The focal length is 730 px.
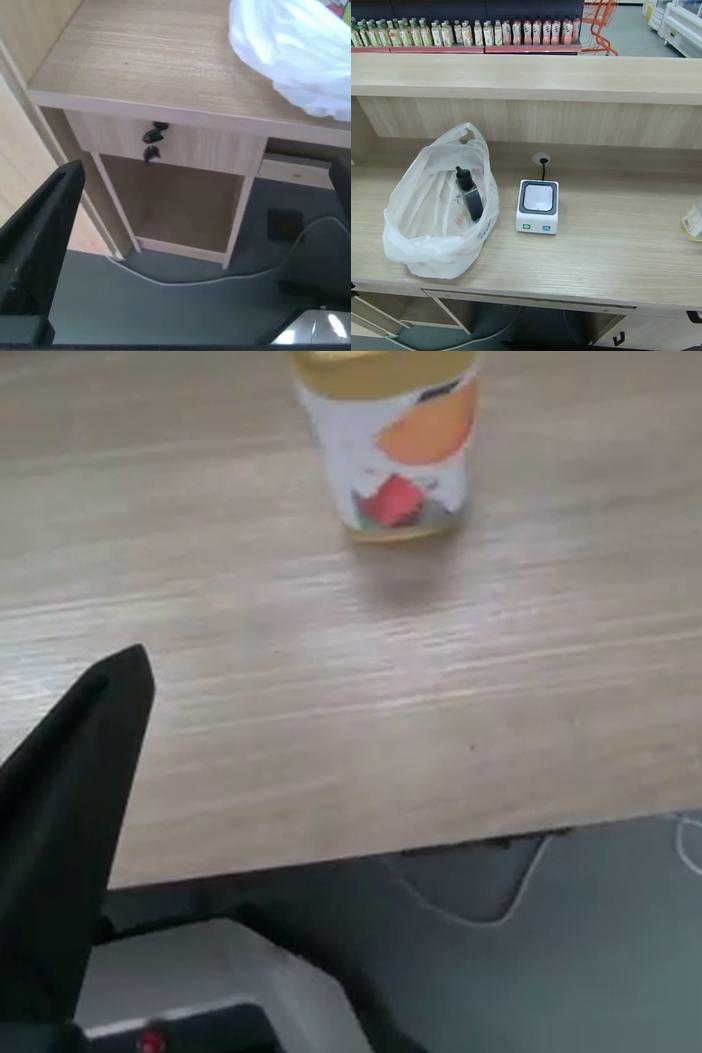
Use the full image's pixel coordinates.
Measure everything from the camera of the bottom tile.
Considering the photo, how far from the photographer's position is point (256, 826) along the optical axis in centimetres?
33.4

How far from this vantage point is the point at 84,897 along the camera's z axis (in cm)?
9.3

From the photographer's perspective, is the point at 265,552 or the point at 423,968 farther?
the point at 423,968

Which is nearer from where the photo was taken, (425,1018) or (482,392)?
(482,392)

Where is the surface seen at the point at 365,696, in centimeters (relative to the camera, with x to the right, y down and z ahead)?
(0.7, -0.3, 33.8)

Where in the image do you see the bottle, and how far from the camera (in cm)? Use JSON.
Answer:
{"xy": [392, 428], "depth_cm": 24.0}

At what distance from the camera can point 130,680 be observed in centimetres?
11.3

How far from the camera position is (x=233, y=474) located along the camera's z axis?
0.360 m

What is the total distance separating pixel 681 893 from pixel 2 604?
0.976 metres

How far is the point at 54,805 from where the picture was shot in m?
0.088

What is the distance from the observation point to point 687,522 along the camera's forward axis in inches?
13.18

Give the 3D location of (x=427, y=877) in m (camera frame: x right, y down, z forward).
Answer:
(0.115, 0.256, 1.068)

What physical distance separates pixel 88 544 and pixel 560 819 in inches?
10.20

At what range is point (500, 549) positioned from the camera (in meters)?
0.342

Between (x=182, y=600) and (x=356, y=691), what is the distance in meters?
0.095

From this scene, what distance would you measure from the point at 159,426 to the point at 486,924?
869mm

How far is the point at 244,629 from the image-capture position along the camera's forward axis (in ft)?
1.140

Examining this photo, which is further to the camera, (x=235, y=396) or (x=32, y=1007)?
(x=235, y=396)
